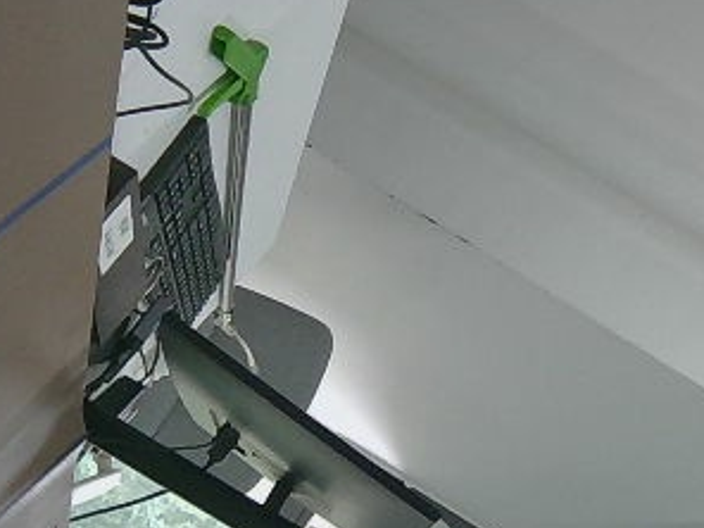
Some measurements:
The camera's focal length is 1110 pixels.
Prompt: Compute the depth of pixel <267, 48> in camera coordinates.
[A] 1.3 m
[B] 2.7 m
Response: [A] 1.3 m

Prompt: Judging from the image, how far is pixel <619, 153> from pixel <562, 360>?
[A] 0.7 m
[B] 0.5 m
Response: [B] 0.5 m

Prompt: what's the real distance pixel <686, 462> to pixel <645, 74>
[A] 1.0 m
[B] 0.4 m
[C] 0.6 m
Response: [A] 1.0 m

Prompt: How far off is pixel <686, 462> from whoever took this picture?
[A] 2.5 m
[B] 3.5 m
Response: [A] 2.5 m

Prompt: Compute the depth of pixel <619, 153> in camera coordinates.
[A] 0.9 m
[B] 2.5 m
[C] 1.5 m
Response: [B] 2.5 m

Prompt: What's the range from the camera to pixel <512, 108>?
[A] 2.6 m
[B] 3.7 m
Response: [A] 2.6 m

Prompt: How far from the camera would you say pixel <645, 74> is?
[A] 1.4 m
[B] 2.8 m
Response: [B] 2.8 m

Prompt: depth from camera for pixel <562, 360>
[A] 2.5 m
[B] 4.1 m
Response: [A] 2.5 m

